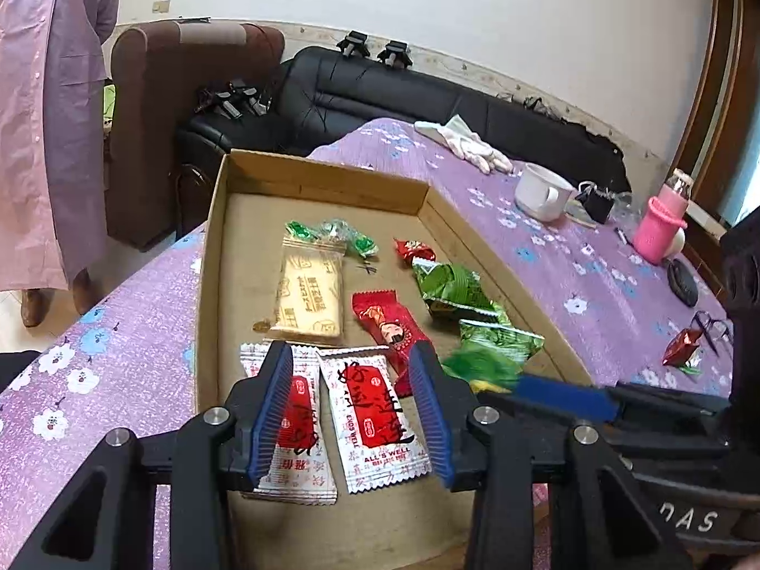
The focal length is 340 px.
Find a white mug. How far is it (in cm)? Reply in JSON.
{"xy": [541, 191], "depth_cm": 42.5}
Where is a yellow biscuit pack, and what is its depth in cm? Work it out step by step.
Location: (310, 294)
Edges: (278, 283), (343, 293)
Size in pixels = sqrt((343 - 278)**2 + (293 - 283)**2) = 66 px
Real size ~ 3.9 cm
Distance from the camera = focal length * real size / size in pixels = 340 * 3.9 / 66 = 20.1 cm
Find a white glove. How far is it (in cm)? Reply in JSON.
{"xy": [466, 143], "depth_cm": 60.9}
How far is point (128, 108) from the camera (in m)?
0.937
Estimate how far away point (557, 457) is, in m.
0.062
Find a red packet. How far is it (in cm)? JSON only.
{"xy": [390, 325], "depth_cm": 18.6}
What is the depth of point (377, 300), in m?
0.203
